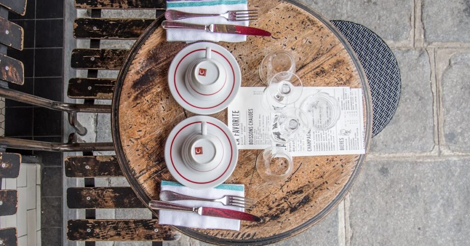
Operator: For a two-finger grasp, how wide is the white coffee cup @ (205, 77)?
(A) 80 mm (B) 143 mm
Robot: (A) 80 mm
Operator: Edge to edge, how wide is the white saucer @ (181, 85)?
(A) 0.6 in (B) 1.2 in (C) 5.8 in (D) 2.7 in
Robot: (C) 5.8 in
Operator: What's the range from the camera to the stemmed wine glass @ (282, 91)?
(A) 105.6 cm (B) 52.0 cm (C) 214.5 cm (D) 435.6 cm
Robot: (A) 105.6 cm
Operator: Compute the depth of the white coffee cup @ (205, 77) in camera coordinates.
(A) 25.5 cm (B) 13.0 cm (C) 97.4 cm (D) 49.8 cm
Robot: (C) 97.4 cm
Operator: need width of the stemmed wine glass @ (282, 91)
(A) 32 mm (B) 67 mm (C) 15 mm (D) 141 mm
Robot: (B) 67 mm
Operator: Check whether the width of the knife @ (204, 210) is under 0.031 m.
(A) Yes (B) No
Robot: (A) Yes
